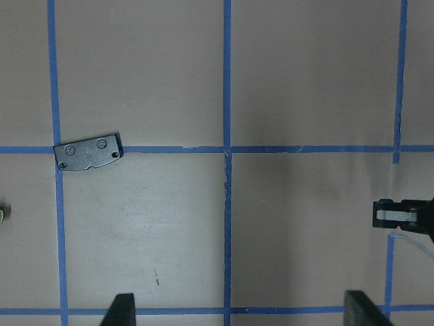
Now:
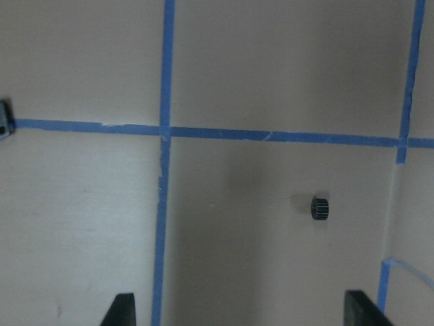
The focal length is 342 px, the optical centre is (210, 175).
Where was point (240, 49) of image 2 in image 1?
[278, 91]
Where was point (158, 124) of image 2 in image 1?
[222, 145]
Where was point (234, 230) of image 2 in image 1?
[279, 217]
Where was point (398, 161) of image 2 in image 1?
[394, 162]
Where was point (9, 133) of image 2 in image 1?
[120, 156]
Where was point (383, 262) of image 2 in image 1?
[388, 235]
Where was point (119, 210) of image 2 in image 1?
[197, 207]
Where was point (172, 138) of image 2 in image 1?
[232, 154]
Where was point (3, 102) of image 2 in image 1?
[115, 135]
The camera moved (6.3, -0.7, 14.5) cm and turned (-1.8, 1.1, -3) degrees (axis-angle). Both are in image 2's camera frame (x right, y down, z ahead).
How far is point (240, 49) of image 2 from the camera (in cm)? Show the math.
In image 1: (278, 91)
Lens distortion: small
Corrected for the turn = (278, 91) rotated by (1.8, -1.1, 3) degrees = (276, 83)
Disparity in x = 276 − 240 = 36 px
Pixels from centre = 276 − 210 = 66 px
Depth = (focal length × move right − pixels from centre × move ahead) ÷ disparity = (342 × 6.3 − 66 × 14.5) ÷ 36 = (2154.6 − 957) ÷ 36 = 1197.6 ÷ 36 = 33.3 cm
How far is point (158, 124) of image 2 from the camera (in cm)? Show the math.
In image 1: (222, 145)
Lens distortion: small
Corrected for the turn = (222, 145) rotated by (1.8, -1.1, 3) degrees = (217, 135)
Disparity in x = 217 − 158 = 59 px
Pixels from centre = 217 − 210 = 7 px
Depth = (focal length × move right − pixels from centre × move ahead) ÷ disparity = (342 × 6.3 − 7 × 14.5) ÷ 59 = (2154.6 − 101.5) ÷ 59 = 2053.1 ÷ 59 = 34.8 cm
